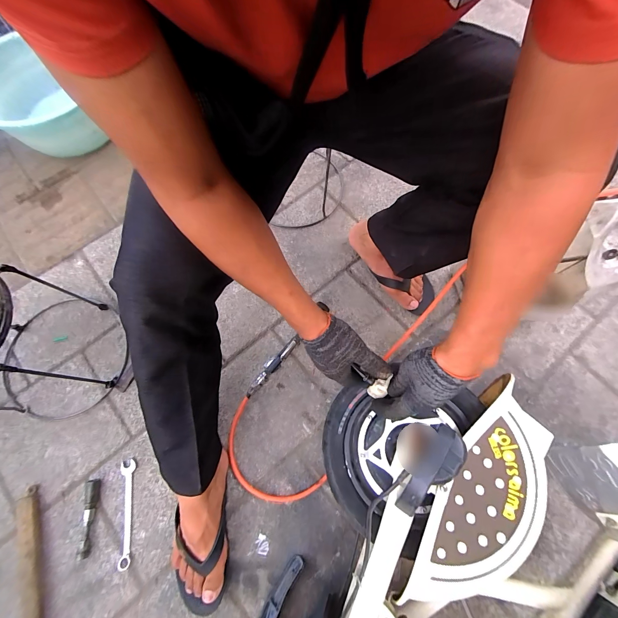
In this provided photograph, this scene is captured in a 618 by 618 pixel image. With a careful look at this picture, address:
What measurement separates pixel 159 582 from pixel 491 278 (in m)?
0.773

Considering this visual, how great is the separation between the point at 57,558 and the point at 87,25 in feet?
2.745

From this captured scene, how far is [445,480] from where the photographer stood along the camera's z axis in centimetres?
39.9

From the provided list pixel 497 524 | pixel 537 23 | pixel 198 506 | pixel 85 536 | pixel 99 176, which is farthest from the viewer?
pixel 99 176

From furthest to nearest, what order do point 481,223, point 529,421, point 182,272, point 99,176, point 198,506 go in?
point 99,176 → point 198,506 → point 529,421 → point 182,272 → point 481,223

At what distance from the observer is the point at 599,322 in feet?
2.299

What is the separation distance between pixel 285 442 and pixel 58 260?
746 millimetres

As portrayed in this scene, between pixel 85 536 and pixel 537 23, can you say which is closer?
pixel 537 23

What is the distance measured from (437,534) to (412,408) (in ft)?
0.542

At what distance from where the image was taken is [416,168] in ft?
1.329

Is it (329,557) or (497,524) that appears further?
(329,557)

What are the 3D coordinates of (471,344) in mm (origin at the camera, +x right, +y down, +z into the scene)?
(201, 44, 358)

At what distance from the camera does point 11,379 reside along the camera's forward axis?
64.8cm

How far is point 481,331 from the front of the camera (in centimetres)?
34.4

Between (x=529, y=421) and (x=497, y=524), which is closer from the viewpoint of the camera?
(x=497, y=524)

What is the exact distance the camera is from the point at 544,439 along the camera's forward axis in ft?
1.469

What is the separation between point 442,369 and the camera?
38.4 centimetres

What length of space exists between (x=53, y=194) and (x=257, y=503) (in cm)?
97.9

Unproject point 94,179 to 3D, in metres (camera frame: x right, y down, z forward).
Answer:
(-0.616, -0.373, 0.832)

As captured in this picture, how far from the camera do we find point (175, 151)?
0.255 m

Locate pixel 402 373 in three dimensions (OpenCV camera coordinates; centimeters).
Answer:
(14.1, 9.8, 43.8)

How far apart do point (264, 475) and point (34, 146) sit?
1.052 m

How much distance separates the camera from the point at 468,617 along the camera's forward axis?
53.6cm
